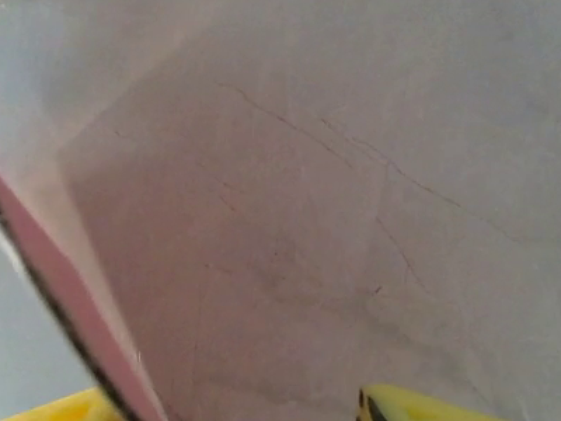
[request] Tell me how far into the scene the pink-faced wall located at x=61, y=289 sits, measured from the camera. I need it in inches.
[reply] It's 9.6 in away.
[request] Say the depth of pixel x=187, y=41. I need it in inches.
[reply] Roughly 9.0 in from the viewpoint.
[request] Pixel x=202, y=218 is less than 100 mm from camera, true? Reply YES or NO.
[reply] NO.
